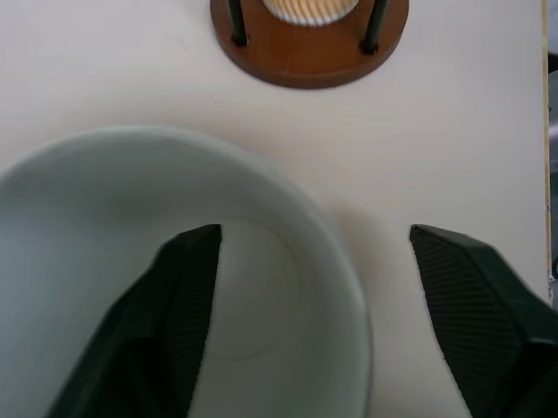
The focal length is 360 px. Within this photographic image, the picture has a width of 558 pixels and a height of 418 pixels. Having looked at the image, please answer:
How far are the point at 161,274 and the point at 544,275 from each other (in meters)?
0.15

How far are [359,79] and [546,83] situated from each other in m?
0.09

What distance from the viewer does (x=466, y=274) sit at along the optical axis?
7.1 cm

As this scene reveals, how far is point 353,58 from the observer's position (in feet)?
0.58

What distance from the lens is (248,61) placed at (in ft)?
0.59

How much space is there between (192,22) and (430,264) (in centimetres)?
18.1

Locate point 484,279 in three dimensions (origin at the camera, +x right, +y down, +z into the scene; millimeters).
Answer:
(38, 13, 66)

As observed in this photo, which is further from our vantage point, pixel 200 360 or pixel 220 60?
pixel 220 60

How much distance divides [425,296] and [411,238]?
0.02 meters

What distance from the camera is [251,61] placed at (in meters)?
0.18

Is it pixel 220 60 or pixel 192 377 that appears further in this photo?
pixel 220 60

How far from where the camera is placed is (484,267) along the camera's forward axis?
68 millimetres

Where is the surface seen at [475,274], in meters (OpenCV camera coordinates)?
(0.038, 0.013, 0.068)

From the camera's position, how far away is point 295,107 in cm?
17.8

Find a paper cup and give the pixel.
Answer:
(122,262)

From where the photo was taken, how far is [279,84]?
0.598 ft

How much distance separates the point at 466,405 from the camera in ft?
0.23

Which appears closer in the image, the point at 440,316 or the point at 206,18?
the point at 440,316
